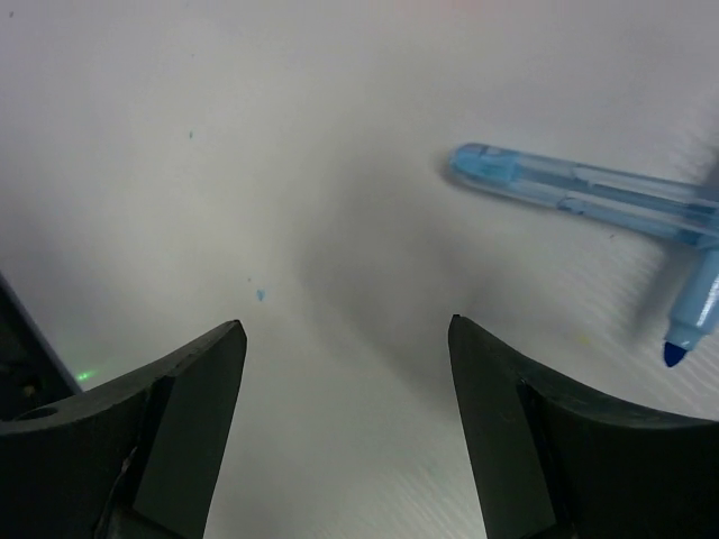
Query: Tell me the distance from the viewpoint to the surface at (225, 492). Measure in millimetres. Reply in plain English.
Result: The surface at (225, 492) is at a depth of 204 mm.
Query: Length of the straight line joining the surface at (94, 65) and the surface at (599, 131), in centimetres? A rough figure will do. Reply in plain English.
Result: The surface at (94, 65) and the surface at (599, 131) are 24 cm apart.
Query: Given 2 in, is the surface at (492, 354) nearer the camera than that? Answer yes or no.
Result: No
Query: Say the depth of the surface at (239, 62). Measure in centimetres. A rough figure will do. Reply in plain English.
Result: From the lens, the surface at (239, 62) is about 19 cm away.
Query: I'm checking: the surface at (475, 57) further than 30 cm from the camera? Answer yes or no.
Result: No
